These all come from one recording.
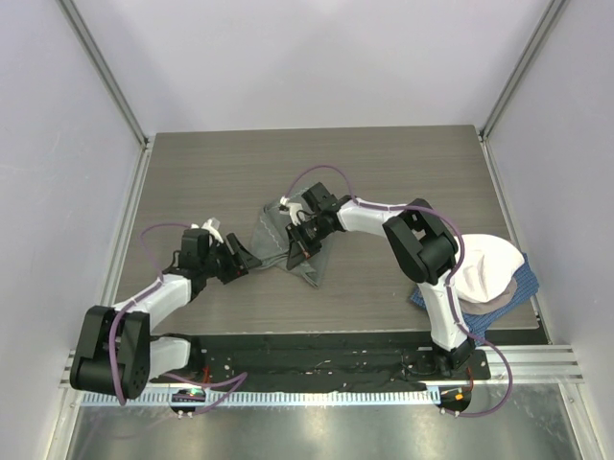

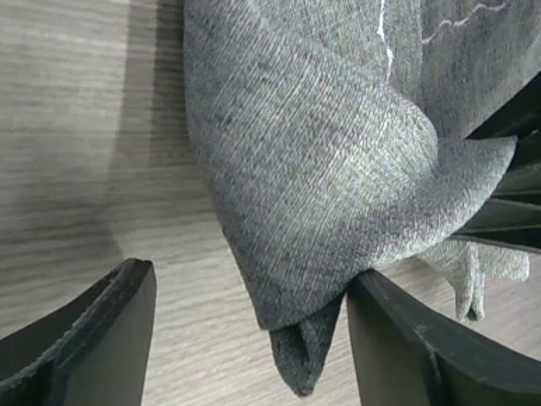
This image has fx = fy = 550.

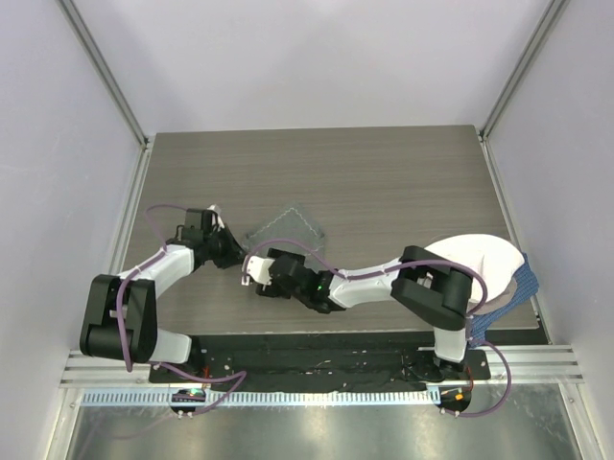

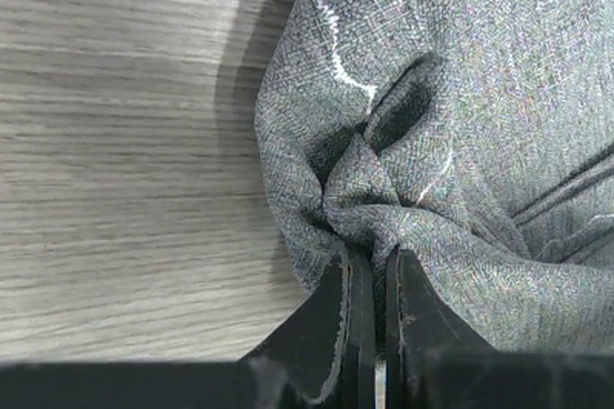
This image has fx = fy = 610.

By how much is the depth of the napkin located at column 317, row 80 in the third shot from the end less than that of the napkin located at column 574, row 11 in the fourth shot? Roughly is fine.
4 centimetres.
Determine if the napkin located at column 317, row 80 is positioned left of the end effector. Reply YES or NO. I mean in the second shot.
NO.
